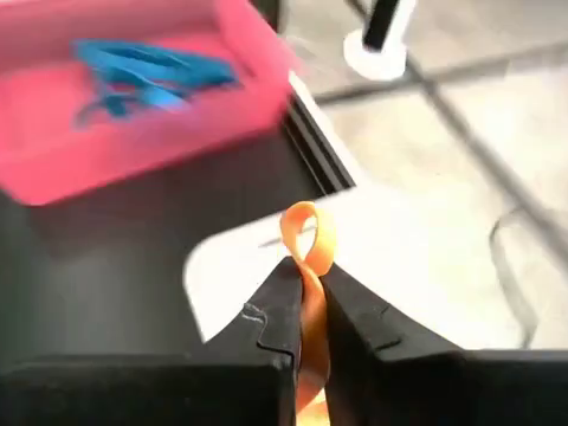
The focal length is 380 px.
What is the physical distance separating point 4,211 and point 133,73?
164mm

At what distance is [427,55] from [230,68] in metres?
1.824

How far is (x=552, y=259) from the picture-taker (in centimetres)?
136.4

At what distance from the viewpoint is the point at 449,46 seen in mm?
1985

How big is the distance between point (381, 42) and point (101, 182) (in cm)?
161.7

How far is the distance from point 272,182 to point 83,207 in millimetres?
157

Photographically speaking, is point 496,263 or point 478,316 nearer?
point 478,316

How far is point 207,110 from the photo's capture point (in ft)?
0.948

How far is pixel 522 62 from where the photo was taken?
78.24 inches

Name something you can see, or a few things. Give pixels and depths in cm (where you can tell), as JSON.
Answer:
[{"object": "orange rubber band", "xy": [304, 232]}, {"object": "white basket", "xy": [395, 272], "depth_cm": 25.5}]

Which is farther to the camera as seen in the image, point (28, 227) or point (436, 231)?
point (436, 231)

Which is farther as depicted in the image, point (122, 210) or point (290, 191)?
point (290, 191)

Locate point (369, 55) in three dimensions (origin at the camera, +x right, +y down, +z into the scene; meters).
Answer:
(0.384, -0.712, 1.737)

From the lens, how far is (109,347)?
252 mm

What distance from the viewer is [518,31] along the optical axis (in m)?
2.137

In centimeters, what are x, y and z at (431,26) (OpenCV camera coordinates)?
(78.6, -99.8, 206.3)

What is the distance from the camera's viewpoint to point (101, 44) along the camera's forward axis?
0.372m

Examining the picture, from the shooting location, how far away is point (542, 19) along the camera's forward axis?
7.331 ft
